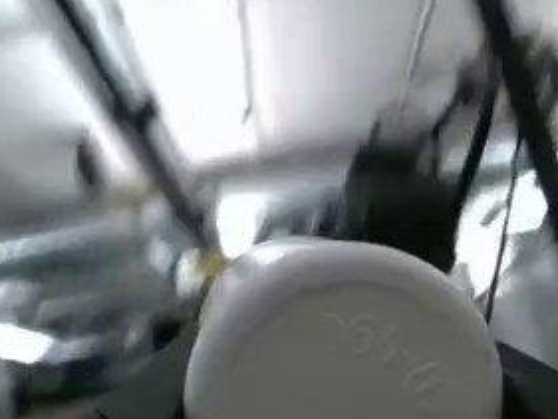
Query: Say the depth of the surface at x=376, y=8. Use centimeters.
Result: Estimated at 335.3 cm.
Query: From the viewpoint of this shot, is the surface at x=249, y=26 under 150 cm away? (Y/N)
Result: N.
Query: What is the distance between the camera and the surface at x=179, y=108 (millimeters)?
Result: 3877 mm or so.
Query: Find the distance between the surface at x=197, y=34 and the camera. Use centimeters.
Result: That's 330.8 cm.
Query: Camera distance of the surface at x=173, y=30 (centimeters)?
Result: Depth: 324.6 cm.
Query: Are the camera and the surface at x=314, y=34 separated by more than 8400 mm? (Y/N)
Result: N.
